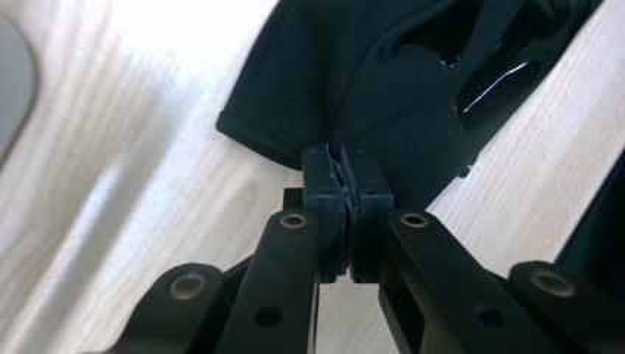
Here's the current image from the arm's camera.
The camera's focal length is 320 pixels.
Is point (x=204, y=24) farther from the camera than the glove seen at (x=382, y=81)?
Yes.

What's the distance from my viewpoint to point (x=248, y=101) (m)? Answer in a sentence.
Point (x=248, y=101) sits 0.125 m from the camera.

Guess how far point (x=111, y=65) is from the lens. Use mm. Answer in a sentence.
The camera is separated from point (x=111, y=65) by 123 mm.

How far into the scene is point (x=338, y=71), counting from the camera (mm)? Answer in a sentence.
Measured from the camera, point (x=338, y=71) is 102 mm away.

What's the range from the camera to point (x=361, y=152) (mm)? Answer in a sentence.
The distance from the camera to point (x=361, y=152) is 99 mm.

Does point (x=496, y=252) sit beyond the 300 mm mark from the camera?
No.

